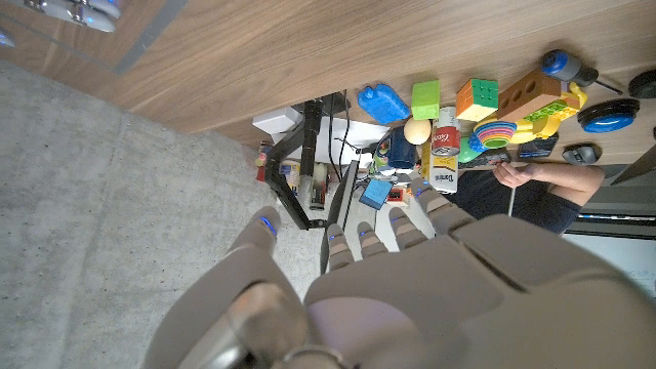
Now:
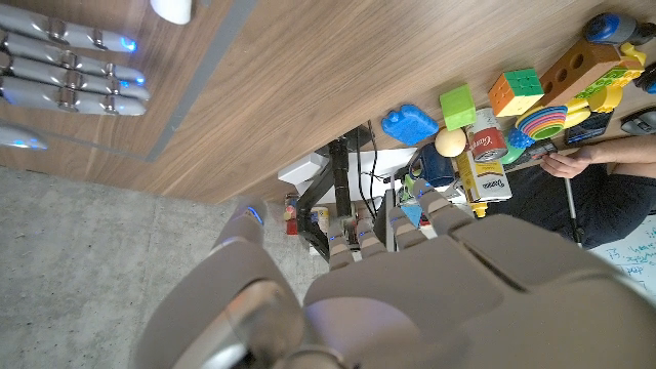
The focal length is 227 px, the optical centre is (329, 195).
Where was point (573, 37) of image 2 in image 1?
[533, 63]
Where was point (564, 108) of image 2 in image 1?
[514, 125]
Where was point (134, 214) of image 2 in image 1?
[98, 124]
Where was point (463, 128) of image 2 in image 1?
[431, 120]
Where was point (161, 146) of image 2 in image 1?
[130, 60]
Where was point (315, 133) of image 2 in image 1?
[291, 89]
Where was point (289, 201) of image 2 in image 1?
[263, 148]
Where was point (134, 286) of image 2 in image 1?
[94, 195]
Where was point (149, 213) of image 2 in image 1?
[114, 127]
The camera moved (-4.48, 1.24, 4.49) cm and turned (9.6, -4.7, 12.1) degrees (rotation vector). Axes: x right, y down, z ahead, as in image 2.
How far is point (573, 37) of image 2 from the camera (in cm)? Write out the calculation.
Same point in image 1: (533, 63)
Lens distortion: small, but non-square pixels can throw off triangulation
Estimated depth ≈ 37.2 cm
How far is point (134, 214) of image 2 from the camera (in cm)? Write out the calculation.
Same point in image 1: (98, 124)
Lens distortion: small
With the camera's turn undone = (98, 124) rotated by (-9.6, 4.7, -12.1) degrees = (132, 210)
Shift in y = 210 - 214 = -4 px, too small to triangulate
Estimated depth ≈ 66.9 cm
